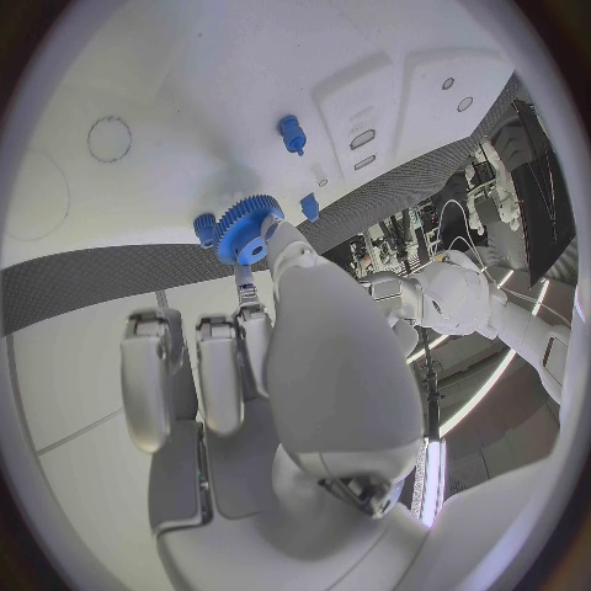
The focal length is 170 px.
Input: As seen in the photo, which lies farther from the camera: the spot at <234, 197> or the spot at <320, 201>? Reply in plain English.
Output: That would be the spot at <320, 201>.
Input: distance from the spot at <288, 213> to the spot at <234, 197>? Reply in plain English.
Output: Best guess: 3.7 inches.
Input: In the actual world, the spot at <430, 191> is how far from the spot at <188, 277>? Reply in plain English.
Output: Roughly 26.0 inches.
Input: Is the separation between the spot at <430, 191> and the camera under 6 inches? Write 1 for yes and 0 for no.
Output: 0
